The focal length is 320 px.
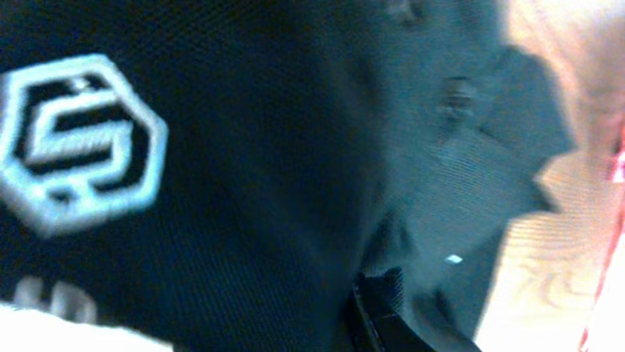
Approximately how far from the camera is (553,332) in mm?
429

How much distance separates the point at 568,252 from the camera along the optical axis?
0.392m

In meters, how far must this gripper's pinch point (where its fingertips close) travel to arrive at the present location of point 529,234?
0.295

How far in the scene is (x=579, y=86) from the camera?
0.301 m

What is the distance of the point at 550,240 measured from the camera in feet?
1.126

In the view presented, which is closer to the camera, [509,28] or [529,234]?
[509,28]

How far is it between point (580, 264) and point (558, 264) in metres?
0.101

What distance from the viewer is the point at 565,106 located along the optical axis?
29.1 cm

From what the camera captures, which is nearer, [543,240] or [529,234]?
[529,234]

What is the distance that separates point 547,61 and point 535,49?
0.081 ft

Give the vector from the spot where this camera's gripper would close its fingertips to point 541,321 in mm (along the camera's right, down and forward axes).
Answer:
(279, 144, 290)

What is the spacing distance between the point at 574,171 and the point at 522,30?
0.211 metres

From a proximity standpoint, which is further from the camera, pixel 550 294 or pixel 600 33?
pixel 550 294

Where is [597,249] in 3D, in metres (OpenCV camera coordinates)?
(0.431, 0.111, 0.480)

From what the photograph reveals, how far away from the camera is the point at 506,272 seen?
288mm

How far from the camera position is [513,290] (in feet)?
1.010

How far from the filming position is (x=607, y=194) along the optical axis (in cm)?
44.4

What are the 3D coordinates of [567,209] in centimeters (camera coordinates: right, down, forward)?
(28.7, 3.7, 35.6)

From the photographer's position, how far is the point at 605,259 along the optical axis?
522 mm

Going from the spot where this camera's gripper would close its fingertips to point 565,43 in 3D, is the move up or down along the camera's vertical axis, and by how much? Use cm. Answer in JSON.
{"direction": "up", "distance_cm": 14.6}

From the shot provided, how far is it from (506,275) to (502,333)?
7.4 cm

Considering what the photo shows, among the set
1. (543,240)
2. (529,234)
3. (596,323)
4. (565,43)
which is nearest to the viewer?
(565,43)

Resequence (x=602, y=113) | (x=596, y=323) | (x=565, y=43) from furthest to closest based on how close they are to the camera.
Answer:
(x=596, y=323) → (x=602, y=113) → (x=565, y=43)

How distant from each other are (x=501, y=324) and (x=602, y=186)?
265 millimetres

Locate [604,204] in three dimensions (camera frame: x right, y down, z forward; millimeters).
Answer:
(411, 40, 447)

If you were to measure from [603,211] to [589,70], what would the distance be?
0.255m
